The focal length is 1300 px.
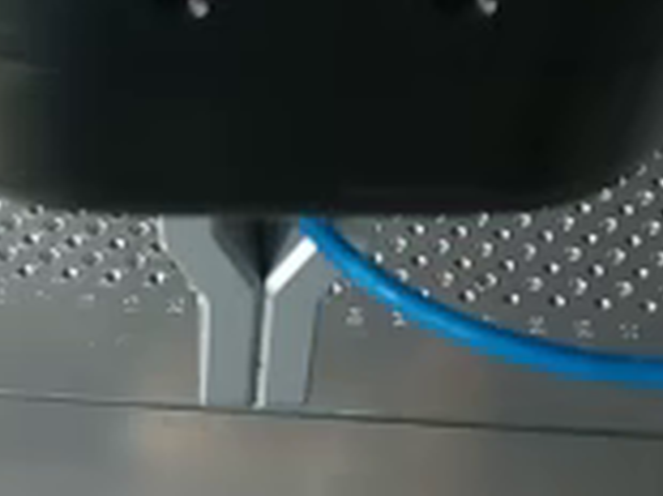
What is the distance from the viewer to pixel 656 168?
2.199 ft

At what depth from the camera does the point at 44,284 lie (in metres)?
0.57

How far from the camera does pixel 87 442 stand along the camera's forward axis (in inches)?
20.34

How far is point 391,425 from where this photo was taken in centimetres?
54.2

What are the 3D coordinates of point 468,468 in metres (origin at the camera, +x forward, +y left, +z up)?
(0.532, -0.055, -0.089)

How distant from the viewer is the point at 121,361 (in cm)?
54.7

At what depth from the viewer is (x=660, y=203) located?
0.65m

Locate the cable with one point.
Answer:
(609, 369)

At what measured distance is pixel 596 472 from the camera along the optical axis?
0.54 metres

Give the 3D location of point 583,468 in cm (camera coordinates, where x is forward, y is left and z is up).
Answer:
(53.9, -10.1, -8.9)

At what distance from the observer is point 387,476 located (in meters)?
0.53
